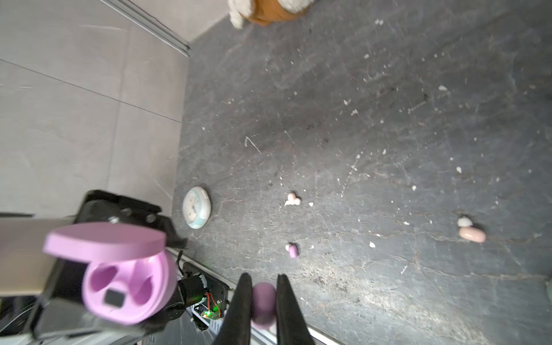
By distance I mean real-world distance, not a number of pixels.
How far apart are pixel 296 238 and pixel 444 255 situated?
21.1 centimetres

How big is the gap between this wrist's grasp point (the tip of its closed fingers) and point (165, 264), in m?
0.062

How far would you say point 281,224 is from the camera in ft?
1.305

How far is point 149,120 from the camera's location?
0.706 meters

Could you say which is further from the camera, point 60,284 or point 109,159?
point 109,159

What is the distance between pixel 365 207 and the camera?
0.305m

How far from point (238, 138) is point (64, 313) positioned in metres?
0.425

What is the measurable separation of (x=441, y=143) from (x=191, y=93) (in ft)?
2.282

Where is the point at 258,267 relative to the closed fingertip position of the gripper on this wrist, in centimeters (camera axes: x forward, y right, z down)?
(32.8, -1.3, 14.2)

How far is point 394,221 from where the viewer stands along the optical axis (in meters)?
0.280

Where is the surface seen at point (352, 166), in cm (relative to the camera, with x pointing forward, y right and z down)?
(32.4, 14.8, -1.0)

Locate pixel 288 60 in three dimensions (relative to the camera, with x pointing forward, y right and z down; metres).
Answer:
(0.431, 0.053, -0.236)

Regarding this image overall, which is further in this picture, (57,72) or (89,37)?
(89,37)

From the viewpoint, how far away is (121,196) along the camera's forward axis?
177 millimetres

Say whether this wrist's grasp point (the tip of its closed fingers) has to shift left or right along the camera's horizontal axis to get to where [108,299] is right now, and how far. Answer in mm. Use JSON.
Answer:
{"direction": "left", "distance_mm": 88}

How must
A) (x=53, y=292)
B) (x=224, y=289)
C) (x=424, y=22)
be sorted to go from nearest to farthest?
1. (x=53, y=292)
2. (x=424, y=22)
3. (x=224, y=289)

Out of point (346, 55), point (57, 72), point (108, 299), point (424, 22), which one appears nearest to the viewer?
point (108, 299)

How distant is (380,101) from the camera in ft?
1.011

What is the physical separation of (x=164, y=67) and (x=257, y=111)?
20.35 inches

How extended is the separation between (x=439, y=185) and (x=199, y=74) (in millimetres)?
705

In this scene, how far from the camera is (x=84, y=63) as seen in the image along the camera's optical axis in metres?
0.569

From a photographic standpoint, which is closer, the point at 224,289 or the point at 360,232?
the point at 360,232

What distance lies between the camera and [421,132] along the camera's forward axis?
272 millimetres

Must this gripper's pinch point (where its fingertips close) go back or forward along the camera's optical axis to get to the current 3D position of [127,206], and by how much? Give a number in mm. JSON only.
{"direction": "forward", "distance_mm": 84}

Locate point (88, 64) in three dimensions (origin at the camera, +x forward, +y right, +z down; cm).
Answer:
(57.6, -52.6, -30.4)

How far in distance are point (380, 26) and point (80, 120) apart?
776 mm

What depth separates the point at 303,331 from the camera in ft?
0.200
